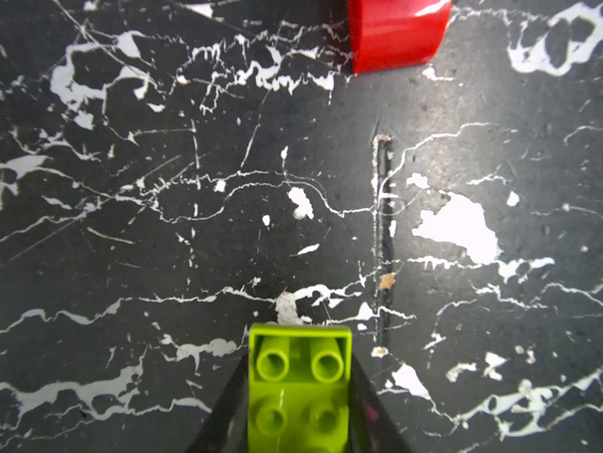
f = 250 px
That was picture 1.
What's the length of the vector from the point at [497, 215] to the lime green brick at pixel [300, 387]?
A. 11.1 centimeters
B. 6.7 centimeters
A
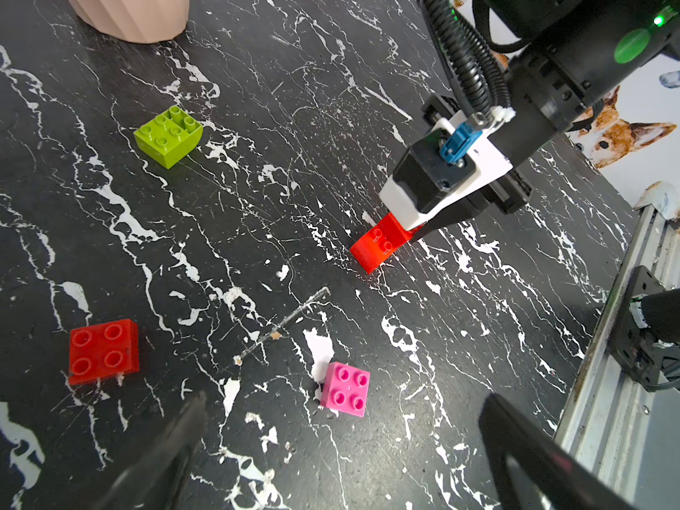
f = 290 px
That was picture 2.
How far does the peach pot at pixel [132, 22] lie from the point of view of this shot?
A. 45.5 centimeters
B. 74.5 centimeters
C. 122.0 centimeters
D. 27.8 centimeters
D
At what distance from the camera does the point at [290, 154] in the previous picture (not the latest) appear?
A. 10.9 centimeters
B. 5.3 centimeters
A
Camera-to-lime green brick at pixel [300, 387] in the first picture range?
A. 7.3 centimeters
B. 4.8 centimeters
A
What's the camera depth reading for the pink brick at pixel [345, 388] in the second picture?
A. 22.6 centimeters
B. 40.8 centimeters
A
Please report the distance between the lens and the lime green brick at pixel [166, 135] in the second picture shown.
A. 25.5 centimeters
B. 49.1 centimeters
A
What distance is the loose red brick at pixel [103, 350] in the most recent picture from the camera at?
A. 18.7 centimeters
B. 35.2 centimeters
A
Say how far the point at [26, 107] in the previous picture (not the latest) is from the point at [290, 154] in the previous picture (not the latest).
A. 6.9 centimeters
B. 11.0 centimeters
B
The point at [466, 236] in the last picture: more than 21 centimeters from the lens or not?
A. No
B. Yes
B
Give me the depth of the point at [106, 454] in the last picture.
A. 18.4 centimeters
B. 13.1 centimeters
A
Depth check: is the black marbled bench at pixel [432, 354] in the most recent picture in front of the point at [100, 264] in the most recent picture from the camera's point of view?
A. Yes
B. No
B
